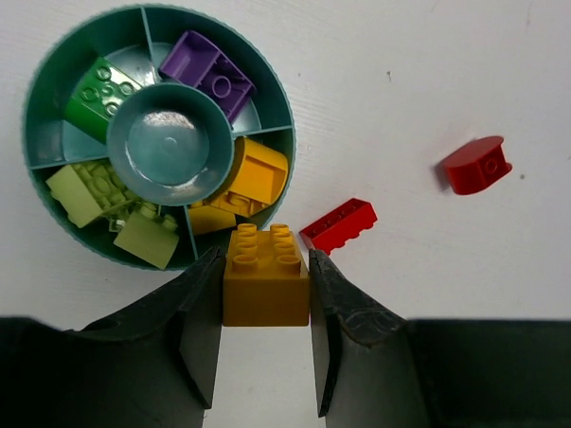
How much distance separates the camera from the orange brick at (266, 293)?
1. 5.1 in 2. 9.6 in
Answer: 1
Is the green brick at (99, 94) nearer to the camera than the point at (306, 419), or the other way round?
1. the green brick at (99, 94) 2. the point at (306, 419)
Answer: 1
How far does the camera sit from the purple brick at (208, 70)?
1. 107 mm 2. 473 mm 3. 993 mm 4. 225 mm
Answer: 4
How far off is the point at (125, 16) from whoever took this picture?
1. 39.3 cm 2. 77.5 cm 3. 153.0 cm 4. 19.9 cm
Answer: 4
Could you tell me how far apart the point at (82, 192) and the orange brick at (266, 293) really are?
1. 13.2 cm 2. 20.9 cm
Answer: 1
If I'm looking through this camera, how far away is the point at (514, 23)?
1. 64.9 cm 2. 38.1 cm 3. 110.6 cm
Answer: 2
